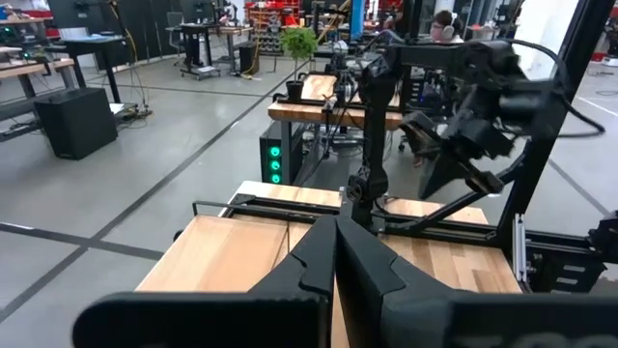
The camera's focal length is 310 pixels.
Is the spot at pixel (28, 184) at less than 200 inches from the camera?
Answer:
Yes
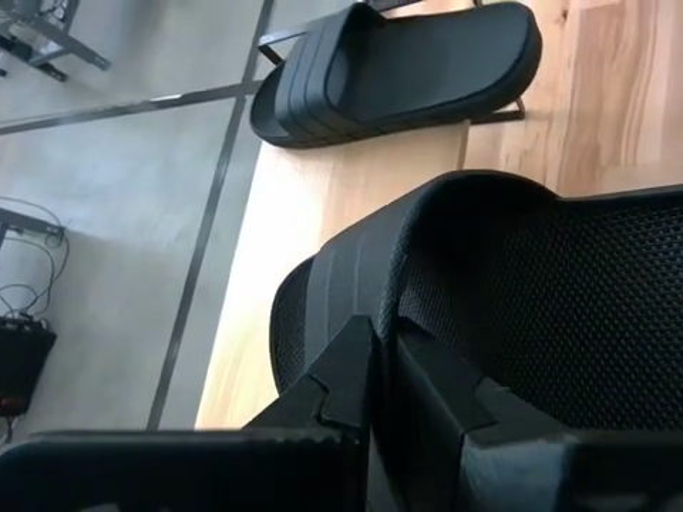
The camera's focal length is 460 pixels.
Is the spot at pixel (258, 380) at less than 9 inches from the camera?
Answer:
No
